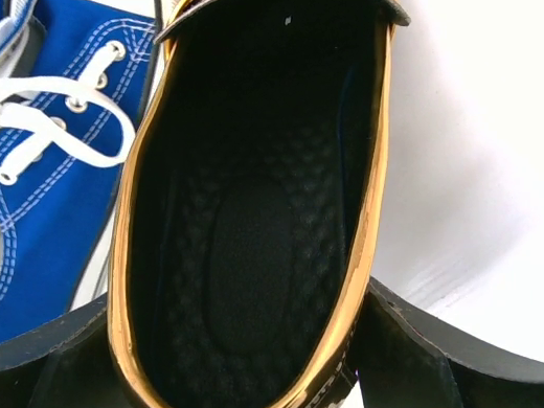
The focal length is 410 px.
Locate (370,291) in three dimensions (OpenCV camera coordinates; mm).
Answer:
(29, 26, 121)

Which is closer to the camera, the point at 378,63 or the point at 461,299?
the point at 378,63

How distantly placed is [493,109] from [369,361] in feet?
0.50

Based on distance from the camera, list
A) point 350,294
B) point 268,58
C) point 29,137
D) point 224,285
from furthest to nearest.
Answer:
1. point 29,137
2. point 268,58
3. point 224,285
4. point 350,294

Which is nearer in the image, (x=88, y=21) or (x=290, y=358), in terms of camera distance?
(x=290, y=358)

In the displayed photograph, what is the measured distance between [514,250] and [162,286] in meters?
0.17

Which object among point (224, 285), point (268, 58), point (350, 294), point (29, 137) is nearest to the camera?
point (350, 294)

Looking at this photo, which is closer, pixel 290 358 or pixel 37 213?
pixel 290 358

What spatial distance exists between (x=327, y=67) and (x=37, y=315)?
0.19 meters

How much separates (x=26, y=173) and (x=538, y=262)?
25.7 centimetres

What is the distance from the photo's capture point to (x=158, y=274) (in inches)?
5.13

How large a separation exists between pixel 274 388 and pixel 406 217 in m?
0.13

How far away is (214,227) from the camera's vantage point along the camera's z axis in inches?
5.52

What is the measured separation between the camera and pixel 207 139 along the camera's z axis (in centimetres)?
15.2

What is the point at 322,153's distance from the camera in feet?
0.47

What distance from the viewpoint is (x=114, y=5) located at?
0.21 m

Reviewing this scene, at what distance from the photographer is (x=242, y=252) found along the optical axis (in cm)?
13.5

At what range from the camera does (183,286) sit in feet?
0.43

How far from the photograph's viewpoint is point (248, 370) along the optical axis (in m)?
0.12

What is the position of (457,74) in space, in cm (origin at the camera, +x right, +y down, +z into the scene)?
(9.3, -6.4, 20.9)

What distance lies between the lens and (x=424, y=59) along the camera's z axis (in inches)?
8.38

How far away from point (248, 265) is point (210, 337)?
2.6cm

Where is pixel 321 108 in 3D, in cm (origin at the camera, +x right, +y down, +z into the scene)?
(1.8, -3.5, 15.2)
